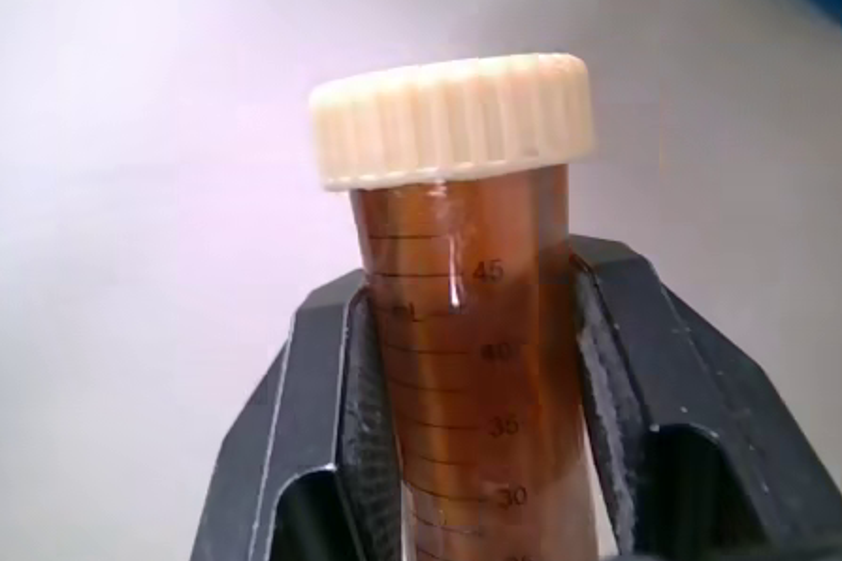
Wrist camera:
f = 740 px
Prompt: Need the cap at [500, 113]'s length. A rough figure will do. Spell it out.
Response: three centimetres

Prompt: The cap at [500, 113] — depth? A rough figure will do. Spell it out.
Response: eight centimetres

